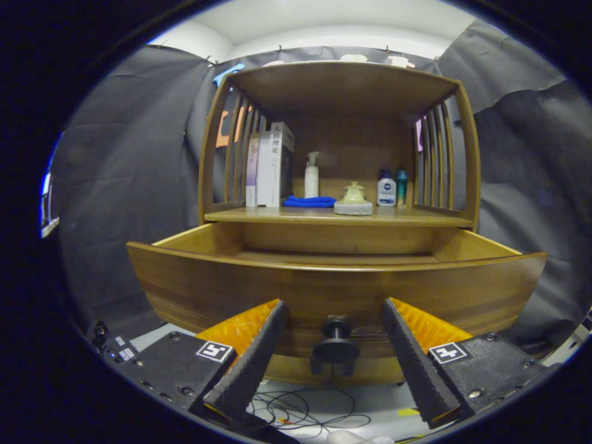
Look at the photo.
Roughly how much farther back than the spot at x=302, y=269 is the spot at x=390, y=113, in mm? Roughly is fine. 366
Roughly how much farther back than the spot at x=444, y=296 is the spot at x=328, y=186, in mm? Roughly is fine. 538
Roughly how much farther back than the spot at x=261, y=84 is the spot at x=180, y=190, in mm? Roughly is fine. 676
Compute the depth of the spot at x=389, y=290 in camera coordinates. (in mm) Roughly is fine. 134
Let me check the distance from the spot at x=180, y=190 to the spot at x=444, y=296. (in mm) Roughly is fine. 1312
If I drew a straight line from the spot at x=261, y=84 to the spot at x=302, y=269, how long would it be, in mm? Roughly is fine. 529
